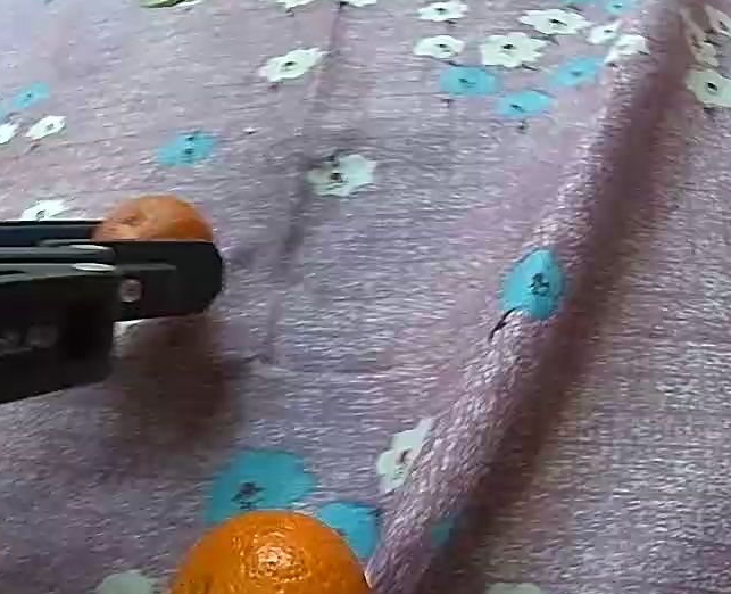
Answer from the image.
In this image, the depth of the spot at (x=157, y=133) is roughly 26.6cm.
The segment joining the spot at (x=649, y=174) and the spot at (x=639, y=80) has a length of 3.2cm.
The camera's distance to the spot at (x=646, y=525) comes out to 14.1cm.
The depth of the spot at (x=649, y=174) is 20.7cm.
A string stretched from the spot at (x=292, y=97) to the spot at (x=146, y=508) would measure 16.4cm.
Looking through the camera, the spot at (x=146, y=508) is about 16.5cm away.
